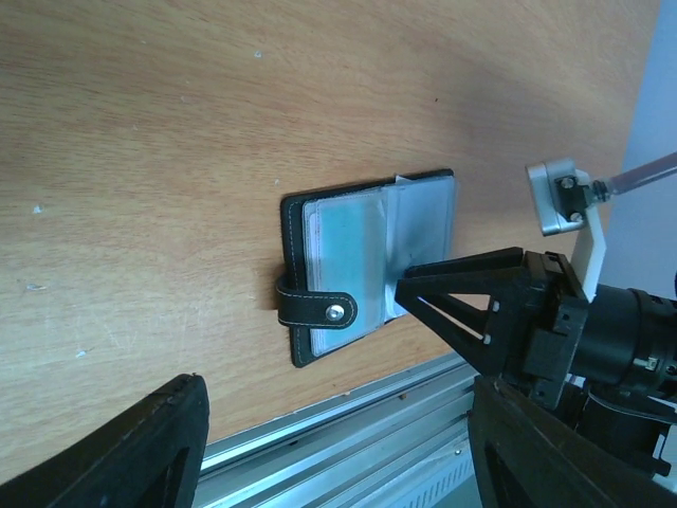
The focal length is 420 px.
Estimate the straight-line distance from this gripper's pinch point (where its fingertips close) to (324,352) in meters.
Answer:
0.165

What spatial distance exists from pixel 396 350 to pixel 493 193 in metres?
0.168

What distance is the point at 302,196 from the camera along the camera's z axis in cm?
22.4

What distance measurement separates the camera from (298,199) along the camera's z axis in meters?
0.222

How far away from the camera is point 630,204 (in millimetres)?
651

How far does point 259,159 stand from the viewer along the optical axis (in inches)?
8.10

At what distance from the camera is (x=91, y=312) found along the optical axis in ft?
0.553

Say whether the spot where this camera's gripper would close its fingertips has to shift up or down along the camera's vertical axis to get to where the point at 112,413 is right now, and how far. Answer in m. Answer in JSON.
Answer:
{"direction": "down", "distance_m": 0.039}

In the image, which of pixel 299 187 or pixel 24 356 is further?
pixel 299 187

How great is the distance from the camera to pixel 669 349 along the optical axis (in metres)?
0.211

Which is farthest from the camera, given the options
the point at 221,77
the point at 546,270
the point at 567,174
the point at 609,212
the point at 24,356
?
the point at 609,212

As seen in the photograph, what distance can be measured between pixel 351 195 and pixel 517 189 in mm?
233

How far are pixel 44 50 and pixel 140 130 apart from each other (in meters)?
0.039

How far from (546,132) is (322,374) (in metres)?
0.336

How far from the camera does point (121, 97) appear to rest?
159 mm

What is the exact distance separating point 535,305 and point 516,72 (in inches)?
9.18

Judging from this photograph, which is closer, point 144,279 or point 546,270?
point 144,279

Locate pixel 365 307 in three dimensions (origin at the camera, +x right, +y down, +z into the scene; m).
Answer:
(0.020, 0.037, 0.272)

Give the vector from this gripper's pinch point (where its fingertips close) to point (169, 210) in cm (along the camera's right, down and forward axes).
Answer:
(-7.3, -5.2, 8.6)

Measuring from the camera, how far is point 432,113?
0.289 meters

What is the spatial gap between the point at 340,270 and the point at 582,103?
397mm

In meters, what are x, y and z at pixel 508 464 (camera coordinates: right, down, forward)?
(0.034, 0.042, 0.081)

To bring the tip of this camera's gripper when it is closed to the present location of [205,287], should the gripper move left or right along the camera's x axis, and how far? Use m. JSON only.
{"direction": "left", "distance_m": 0.063}

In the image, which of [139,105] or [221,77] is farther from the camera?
[221,77]

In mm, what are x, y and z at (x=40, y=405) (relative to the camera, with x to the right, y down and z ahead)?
(-117, 62, 163)

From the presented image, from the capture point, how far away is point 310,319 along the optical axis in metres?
0.216

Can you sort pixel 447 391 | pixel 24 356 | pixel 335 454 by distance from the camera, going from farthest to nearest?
pixel 447 391
pixel 335 454
pixel 24 356
